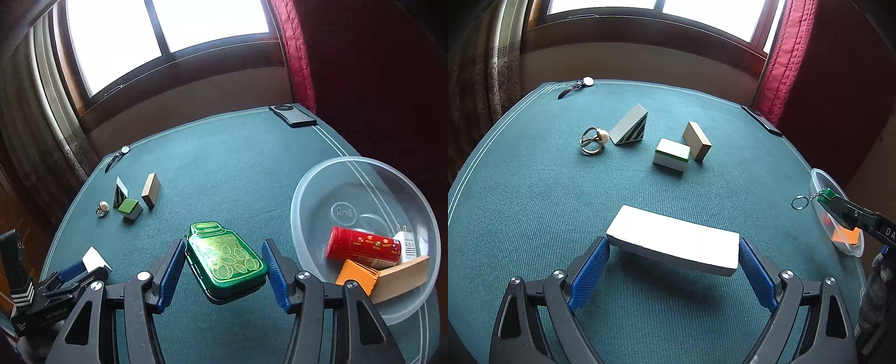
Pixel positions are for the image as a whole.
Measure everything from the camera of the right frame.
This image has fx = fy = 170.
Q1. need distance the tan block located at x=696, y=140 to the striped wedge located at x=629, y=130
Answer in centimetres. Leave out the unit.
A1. 8.8

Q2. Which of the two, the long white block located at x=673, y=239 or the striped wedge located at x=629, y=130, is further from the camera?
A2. striped wedge

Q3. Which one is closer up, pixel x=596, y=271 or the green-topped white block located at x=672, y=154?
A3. pixel x=596, y=271

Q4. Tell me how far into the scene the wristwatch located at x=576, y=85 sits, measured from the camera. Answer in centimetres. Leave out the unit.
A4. 30.1

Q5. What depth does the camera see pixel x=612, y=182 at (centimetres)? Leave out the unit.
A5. 16.9

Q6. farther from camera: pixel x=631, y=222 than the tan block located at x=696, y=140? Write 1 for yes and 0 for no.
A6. 0

